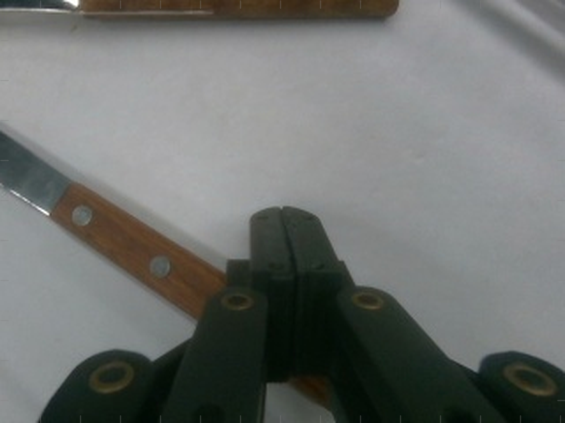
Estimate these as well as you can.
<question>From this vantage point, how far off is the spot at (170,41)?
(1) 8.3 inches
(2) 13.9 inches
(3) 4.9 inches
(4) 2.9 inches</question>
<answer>3</answer>
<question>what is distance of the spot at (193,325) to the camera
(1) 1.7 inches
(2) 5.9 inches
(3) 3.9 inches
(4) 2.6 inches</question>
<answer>3</answer>
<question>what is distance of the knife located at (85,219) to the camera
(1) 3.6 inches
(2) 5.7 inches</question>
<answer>1</answer>
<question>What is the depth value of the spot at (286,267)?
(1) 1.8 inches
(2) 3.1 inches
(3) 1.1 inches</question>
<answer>2</answer>
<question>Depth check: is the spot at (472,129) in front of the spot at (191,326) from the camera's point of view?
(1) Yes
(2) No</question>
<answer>2</answer>
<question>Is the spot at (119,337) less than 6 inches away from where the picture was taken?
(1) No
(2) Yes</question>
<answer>2</answer>
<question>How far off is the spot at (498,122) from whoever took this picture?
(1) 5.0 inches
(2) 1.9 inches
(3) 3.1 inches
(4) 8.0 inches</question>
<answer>1</answer>
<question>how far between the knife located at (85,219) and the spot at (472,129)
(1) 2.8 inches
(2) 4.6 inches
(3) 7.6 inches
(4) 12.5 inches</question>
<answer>2</answer>
